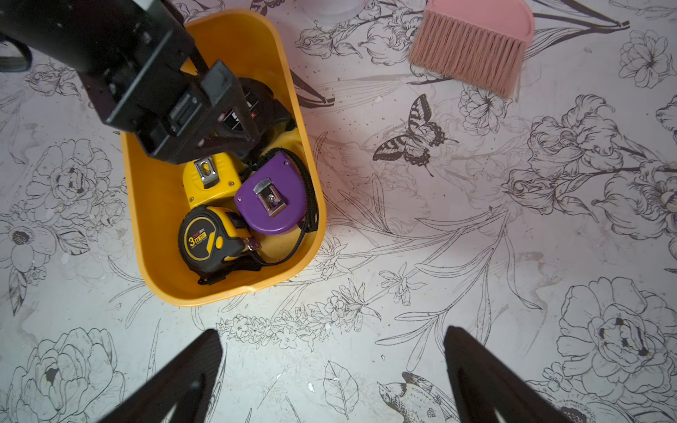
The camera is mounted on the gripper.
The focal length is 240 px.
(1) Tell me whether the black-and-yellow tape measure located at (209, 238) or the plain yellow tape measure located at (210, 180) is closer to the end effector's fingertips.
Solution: The black-and-yellow tape measure.
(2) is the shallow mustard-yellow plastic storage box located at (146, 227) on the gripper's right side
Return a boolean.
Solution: False
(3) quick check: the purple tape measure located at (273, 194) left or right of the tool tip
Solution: Left.
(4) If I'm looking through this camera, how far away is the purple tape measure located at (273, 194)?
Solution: 231mm.
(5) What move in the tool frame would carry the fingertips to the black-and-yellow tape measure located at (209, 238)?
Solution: 116mm to the left; 35mm down; 123mm forward.
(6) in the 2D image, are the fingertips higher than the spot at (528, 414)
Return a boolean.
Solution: True.
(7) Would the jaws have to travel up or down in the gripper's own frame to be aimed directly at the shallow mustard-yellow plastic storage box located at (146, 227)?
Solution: Down.
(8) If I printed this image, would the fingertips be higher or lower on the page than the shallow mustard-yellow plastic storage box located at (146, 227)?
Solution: Lower.
